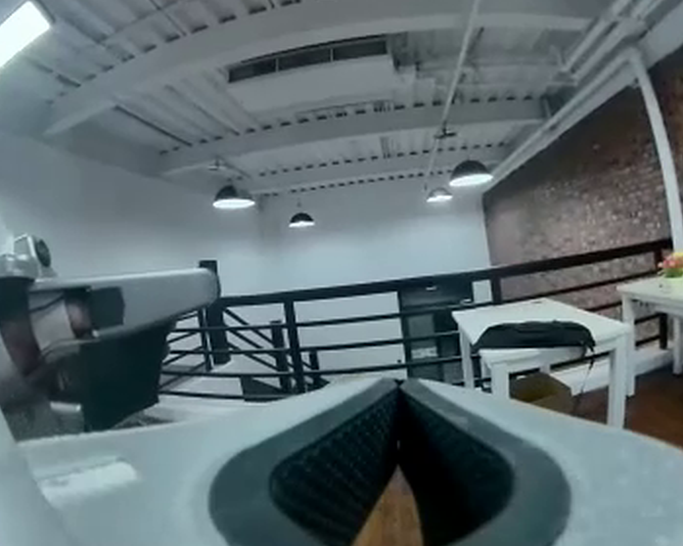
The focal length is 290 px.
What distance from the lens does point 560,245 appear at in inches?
129.92

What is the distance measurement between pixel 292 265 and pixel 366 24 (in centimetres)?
456.3

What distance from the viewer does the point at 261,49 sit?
5.681 ft

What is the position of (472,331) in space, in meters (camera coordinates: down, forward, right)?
(0.279, 1.247, 0.580)

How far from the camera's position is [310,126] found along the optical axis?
3.510 metres

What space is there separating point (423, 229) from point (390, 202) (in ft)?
2.662

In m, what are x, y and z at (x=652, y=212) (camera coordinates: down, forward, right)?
(-0.423, 1.594, 2.557)

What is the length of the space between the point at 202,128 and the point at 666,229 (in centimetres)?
503.9

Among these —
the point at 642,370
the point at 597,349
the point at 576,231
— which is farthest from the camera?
the point at 576,231

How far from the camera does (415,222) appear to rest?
529.3 cm

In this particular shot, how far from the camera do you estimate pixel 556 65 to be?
6.022ft

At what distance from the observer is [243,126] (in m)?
3.521

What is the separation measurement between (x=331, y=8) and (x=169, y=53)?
1.307m

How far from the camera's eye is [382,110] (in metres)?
3.318

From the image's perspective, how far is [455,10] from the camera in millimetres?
1372

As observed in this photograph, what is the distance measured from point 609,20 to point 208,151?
458.1 centimetres

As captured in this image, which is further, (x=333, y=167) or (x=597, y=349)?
(x=333, y=167)

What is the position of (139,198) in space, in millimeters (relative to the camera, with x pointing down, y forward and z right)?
(-922, 3707, -2791)

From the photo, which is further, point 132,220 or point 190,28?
point 132,220

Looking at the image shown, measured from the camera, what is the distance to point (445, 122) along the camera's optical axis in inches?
111.78

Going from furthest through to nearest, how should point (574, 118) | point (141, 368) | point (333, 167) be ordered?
point (333, 167), point (574, 118), point (141, 368)

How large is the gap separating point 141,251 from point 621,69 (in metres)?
5.768
